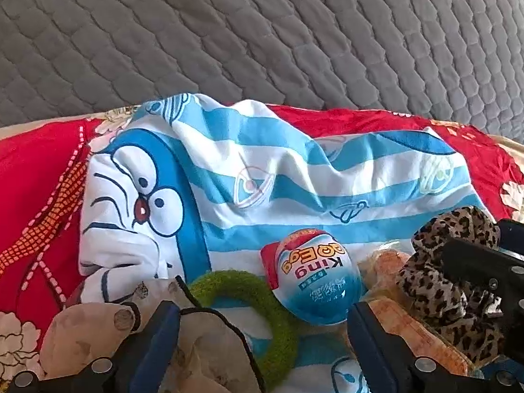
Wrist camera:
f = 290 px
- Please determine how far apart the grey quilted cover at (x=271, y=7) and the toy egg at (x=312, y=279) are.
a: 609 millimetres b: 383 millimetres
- b
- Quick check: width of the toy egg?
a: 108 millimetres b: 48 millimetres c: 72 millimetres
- b
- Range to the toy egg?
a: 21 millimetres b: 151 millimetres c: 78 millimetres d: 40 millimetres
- b
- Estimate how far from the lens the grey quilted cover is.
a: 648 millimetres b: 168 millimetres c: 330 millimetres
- c
